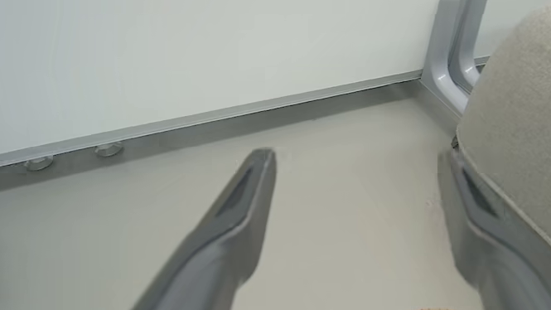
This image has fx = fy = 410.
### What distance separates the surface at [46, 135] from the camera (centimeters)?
58.6cm

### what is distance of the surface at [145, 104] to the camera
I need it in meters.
0.603m

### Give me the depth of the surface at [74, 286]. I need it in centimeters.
52.9cm

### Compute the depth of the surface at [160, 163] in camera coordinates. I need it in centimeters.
67.3cm

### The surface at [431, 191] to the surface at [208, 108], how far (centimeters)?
37.2cm

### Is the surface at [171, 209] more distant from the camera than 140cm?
no

